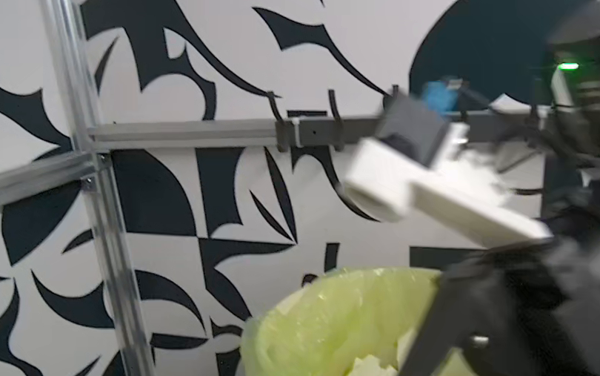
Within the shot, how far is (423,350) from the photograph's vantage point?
20.3 centimetres

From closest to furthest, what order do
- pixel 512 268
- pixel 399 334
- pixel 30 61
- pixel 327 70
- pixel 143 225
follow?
pixel 512 268, pixel 399 334, pixel 327 70, pixel 30 61, pixel 143 225

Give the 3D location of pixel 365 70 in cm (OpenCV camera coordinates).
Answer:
(8.5, -13.3, 63.7)

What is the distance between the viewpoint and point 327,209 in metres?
0.700

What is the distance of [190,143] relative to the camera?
0.724 m

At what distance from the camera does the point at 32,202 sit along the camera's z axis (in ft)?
2.332

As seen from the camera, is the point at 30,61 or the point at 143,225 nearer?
the point at 30,61

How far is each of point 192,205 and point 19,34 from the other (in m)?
0.294

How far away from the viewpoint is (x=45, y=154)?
2.382ft

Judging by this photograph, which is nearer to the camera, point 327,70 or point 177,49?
point 327,70

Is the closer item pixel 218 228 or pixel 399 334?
pixel 399 334

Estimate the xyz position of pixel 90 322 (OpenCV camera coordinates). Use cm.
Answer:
(-32.9, 20.3, 80.0)

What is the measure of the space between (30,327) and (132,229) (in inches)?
7.76

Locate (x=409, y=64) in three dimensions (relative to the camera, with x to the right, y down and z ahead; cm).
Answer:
(13.6, -13.8, 61.8)

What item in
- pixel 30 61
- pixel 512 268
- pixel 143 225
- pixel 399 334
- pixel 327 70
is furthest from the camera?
pixel 143 225

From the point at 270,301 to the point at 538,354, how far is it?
0.600 m

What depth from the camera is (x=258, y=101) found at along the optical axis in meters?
0.695

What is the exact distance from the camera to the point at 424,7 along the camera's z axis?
0.598 m

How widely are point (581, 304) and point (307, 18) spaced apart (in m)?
0.537

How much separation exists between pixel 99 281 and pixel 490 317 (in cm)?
74.6

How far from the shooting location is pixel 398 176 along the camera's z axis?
20.3 cm

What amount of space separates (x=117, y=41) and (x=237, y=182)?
24.1cm

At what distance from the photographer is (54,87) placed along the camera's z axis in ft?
2.436
